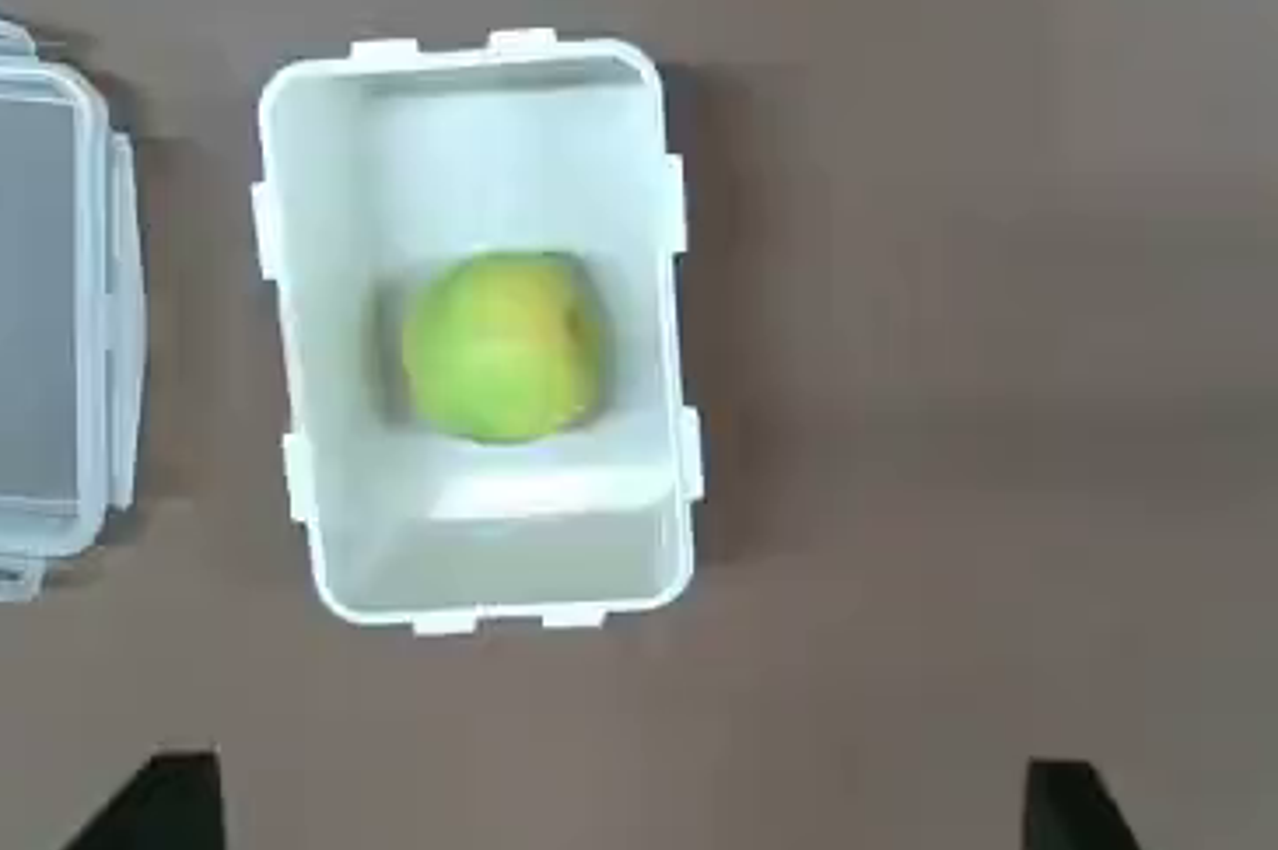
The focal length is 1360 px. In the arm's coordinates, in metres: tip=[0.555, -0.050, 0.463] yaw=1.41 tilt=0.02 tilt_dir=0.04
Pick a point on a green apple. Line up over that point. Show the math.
Green apple: at (505, 330)
Where the gripper would land: (697, 301)
Offset right in the picture: about -0.077 m
Offset up in the picture: about -0.004 m
Picture right, in the arm's axes = (cos(yaw), sin(yaw)) = (cos(1.41), sin(1.41)) = (0.160, 0.987)
Picture up, in the arm's axes = (-sin(yaw), cos(yaw)) = (-0.987, 0.160)
Move = offset right * picture right + offset up * picture up = -0.077 * (0.160, 0.987) + (-0.004) * (-0.987, 0.160) = (-0.008, -0.077) m
New position = tip + move = (0.555, -0.050) + (-0.008, -0.077) = (0.547, -0.127) m
Length of the move = sqrt((-0.008)^2 + (-0.077)^2) = 0.077 m
Lined up to begin with (within 0.02 m)? 0.077 >= 0.02, so no
